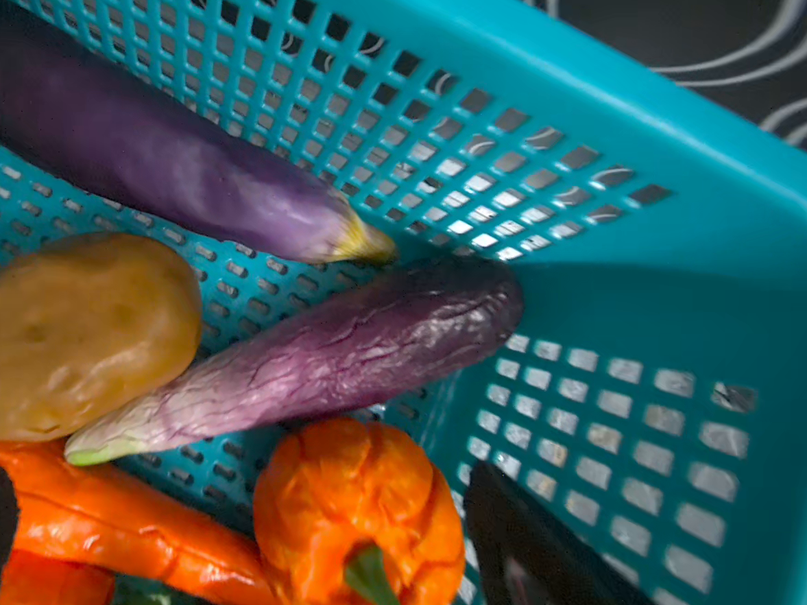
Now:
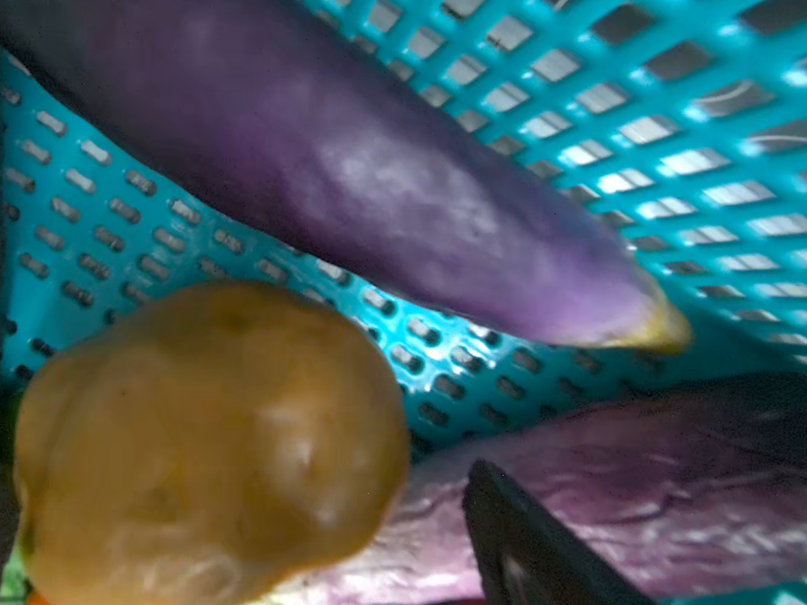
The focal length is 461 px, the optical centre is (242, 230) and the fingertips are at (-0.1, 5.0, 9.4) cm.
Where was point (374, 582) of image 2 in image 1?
[194, 414]
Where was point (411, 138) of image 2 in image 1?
[179, 130]
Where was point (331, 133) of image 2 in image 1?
[130, 129]
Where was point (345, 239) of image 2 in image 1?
[153, 193]
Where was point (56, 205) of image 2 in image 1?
out of view
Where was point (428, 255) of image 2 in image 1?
[202, 198]
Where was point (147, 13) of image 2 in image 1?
[24, 75]
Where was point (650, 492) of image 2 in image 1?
[347, 324]
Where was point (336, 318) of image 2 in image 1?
[152, 240]
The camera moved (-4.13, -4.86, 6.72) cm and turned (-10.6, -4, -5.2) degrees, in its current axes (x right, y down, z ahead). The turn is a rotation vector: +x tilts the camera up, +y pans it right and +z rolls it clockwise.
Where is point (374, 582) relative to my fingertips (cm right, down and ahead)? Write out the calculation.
In image 1: (194, 414)
Lens distortion: small
Corrected for the turn = (194, 414) rotated by (10.6, 4, 5.2) degrees = (216, 317)
Disparity in y = 317 − 582 = -265 px
Pixels from centre = 317 − 230 = 87 px
Depth = (focal length × move down − pixels from centre × move ahead) ÷ disparity = (461 × (-4.86) − 87 × 6.72) ÷ (-265) = (-2240.46 − 584.64) ÷ (-265) = -2825.1 ÷ (-265) = 10.7 cm
Right of the camera ≈ 3.1 cm
Down from the camera ≈ 7.7 cm
Offset = (right, down, depth) − fingertips = (3.1, 7.7, 10.7) − (-0.1, 5.0, 9.4) = (3.2, 2.7, 1.3) cm
Would closing now pinch that exact spot? no
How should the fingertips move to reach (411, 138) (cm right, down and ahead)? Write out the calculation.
In image 1: (179, 130)
Lens distortion: small
Corrected for the turn = (179, 130) rotated by (10.6, 4, 5.2) degrees = (223, 33)
Disparity in x = 223 − 411 = -188 px
Pixels from centre = 223 − 242 = -19 px
Depth = (focal length × move right − pixels from centre × move ahead) ÷ disparity = (461 × (-4.13) − (-19) × 6.72) ÷ (-188) = (-1903.93 − (-127.68)) ÷ (-188) = -1776.25 ÷ (-188) = 9.4 cm
Right of the camera = (x − centre x) × depth ÷ focal length = (411 − 242) × 9.4 ÷ 461 = 3.4 cm
Down from the camera = (y − centre y) × depth ÷ focal length = (138 − 230) × 9.4 ÷ 461 = -1.9 cm
Offset = (right, down, depth) − fingertips = (3.4, -1.9, 9.4) − (-0.1, 5.0, 9.4) = (3.5, -6.9, 0.0) cm
Would closing now pinch that exact spot? no
